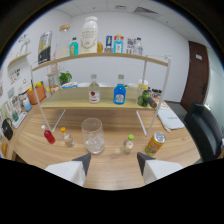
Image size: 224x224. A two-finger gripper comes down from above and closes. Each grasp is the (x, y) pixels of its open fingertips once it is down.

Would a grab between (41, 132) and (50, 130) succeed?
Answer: Yes

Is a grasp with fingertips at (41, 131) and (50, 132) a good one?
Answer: Yes

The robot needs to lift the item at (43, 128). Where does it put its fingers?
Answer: [[42, 134], [49, 129]]

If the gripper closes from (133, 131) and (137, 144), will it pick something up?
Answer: No

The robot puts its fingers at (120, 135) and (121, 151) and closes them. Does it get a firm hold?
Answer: No

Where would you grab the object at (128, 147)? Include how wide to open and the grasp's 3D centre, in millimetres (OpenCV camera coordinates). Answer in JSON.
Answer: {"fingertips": [[120, 146], [136, 137]], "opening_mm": 67, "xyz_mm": [56, 98, 278]}

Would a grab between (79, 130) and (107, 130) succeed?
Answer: Yes

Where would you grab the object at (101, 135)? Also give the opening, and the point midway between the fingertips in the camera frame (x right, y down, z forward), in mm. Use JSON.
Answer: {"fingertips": [[79, 133], [105, 129]], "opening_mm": 84, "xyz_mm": [-60, 60, 262]}

